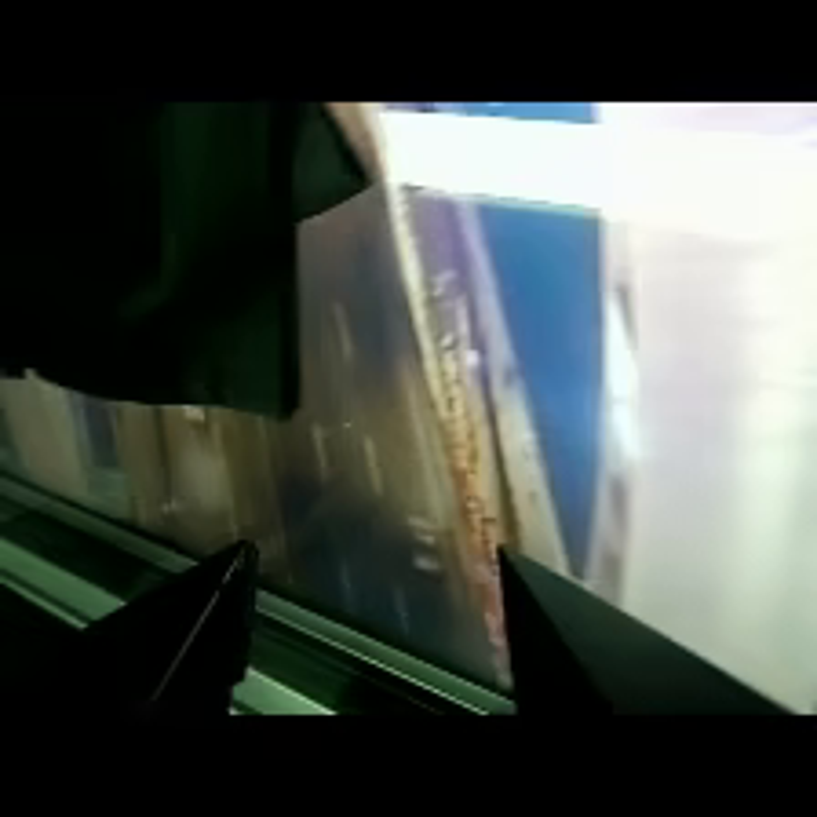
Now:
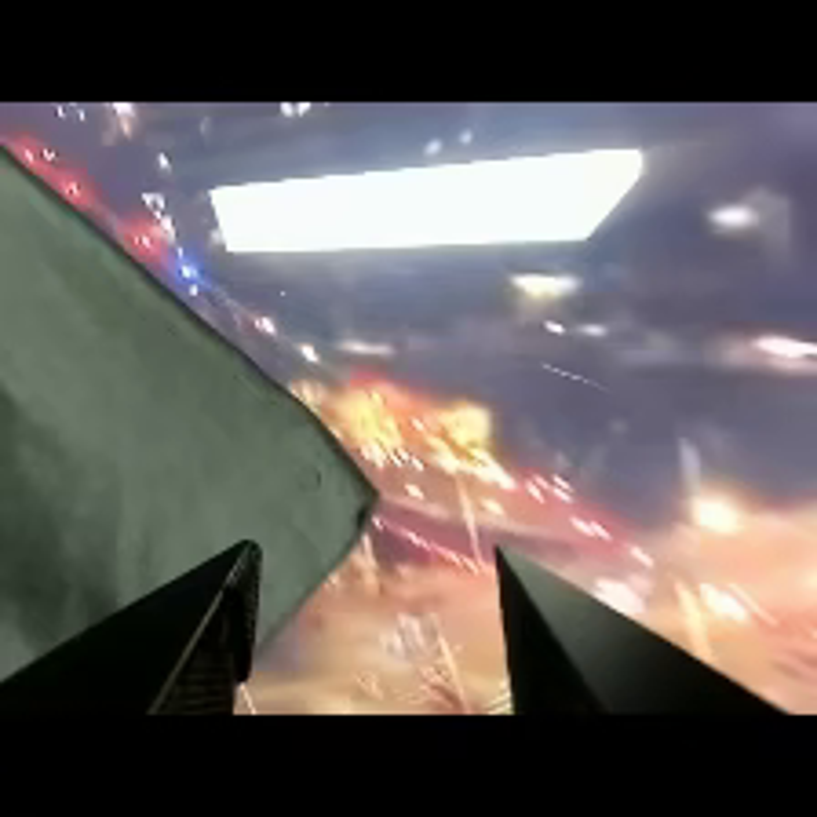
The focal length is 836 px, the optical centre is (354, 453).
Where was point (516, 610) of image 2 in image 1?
on the gripper
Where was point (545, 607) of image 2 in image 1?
on the gripper
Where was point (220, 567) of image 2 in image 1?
on the gripper
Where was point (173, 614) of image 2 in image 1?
on the gripper
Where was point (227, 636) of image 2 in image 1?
on the gripper
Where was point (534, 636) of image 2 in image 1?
on the gripper
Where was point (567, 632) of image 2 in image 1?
on the gripper
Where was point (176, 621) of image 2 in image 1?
on the gripper
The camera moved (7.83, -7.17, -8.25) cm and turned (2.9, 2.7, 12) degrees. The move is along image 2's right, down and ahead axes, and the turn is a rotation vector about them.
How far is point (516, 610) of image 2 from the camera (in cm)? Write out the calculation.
In image 1: it moves with the camera, so can't triangulate
Depth by eye ≈ 17.8 cm
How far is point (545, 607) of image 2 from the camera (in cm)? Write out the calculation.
In image 1: it moves with the camera, so can't triangulate
Depth by eye ≈ 16.3 cm
